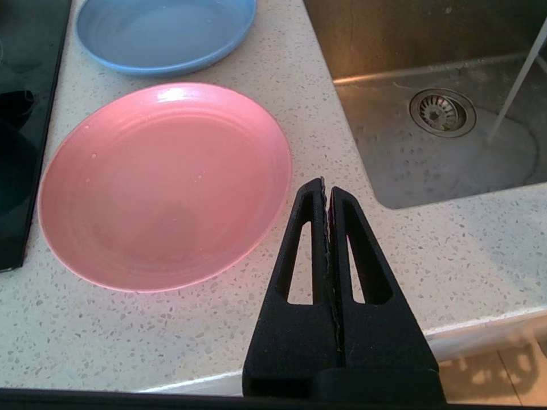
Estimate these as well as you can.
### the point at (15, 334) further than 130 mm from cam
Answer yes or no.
Yes.

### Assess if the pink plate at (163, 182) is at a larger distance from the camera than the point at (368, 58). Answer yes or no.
No.

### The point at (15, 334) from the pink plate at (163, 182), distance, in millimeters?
153

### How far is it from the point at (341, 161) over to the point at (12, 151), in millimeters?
299

